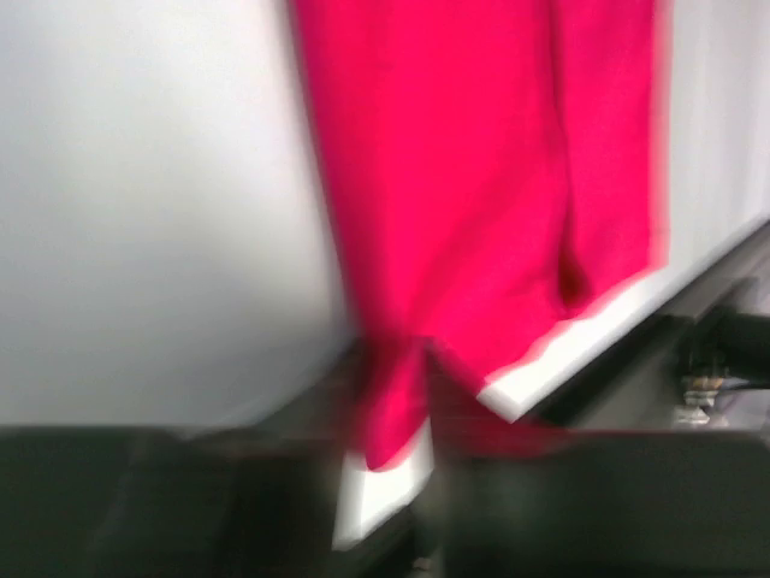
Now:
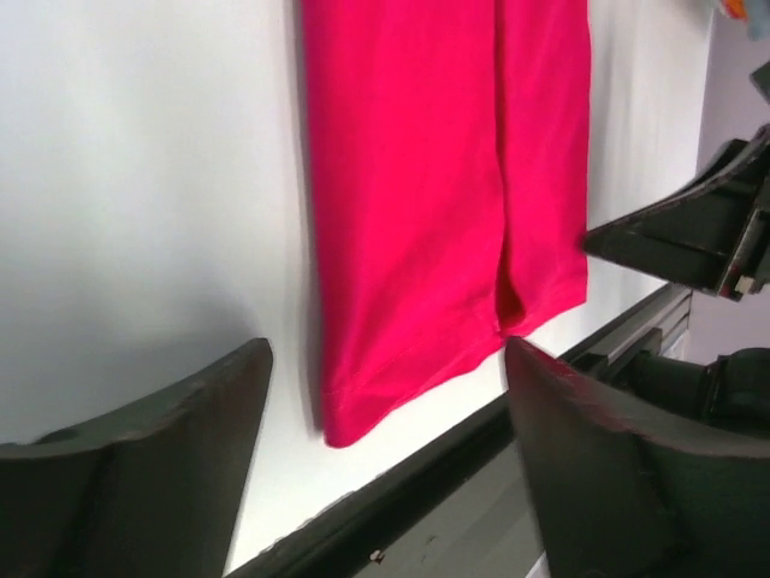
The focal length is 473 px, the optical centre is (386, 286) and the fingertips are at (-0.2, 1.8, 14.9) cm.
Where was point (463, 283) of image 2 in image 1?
[518, 266]
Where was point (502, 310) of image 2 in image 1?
[565, 291]
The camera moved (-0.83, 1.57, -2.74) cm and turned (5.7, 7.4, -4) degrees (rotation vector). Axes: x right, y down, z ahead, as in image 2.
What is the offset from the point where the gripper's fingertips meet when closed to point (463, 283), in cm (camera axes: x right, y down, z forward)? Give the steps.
In image 1: (518, 266)
Lens distortion: small
With the camera's turn undone = (518, 266) rotated by (-5.7, -7.4, 4) degrees = (454, 320)
Shift in y = 320 - 283 = 37 px
Pixels from centre = 320 - 286 = 34 px
Depth = (focal length * move down - pixels from centre * move ahead) / shift = (473 * 1.57 - 34 * (-2.74)) / 37 = (742.61 - (-93.16)) / 37 = 835.77 / 37 = 22.6 cm
Right of the camera = (x - centre x) * depth / focal length = (463 - 386) * 22.6 / 473 = 3.7 cm
Down from the camera = (y - centre y) * depth / focal length = (283 - 286) * 22.6 / 473 = -0.1 cm
From the fingertips = (right, down, depth) - fingertips = (3.7, -0.1, 22.6) - (-0.2, 1.8, 14.9) = (3.9, -1.9, 7.7) cm
Between the fingers? no
